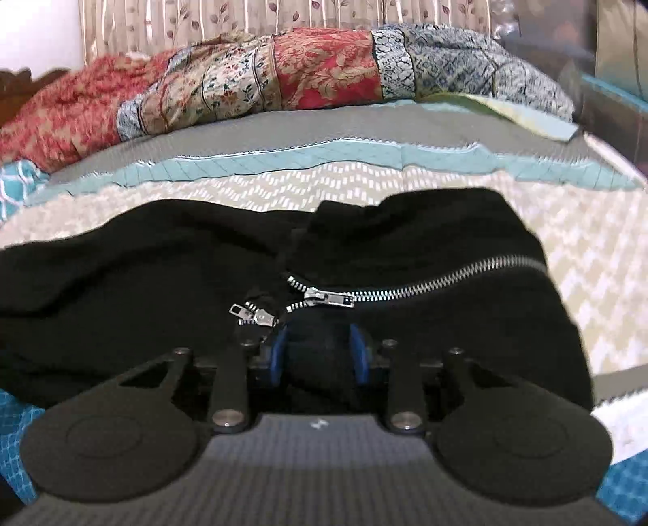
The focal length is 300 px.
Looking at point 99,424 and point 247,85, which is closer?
point 99,424

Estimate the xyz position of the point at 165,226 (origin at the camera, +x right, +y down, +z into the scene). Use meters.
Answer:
(-0.143, -0.030, 0.254)

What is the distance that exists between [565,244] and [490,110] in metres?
0.45

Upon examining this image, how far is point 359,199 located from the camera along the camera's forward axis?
0.28 metres

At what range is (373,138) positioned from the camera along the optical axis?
42.1cm

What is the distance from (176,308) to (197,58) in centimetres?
91.4

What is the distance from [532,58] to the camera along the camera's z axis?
2.133ft

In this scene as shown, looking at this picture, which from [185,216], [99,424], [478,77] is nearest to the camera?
[99,424]

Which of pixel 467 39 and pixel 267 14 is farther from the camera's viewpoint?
pixel 267 14

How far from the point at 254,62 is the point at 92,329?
0.61m

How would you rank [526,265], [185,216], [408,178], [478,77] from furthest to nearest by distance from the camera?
[478,77], [408,178], [185,216], [526,265]

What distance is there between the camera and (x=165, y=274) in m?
0.22

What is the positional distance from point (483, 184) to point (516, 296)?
0.20m

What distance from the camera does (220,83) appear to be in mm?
561

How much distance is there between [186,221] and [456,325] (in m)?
0.23

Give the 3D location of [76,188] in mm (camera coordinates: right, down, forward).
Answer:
(-519, -149, 478)

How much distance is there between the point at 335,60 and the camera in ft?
1.79

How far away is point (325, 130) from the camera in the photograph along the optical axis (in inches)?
18.88

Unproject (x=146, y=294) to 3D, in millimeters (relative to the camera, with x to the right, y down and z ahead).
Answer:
(-133, 28, 203)

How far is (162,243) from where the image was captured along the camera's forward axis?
238 mm

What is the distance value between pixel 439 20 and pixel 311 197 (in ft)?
4.07

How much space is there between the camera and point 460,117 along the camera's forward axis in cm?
49.3

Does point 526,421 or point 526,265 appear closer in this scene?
point 526,421
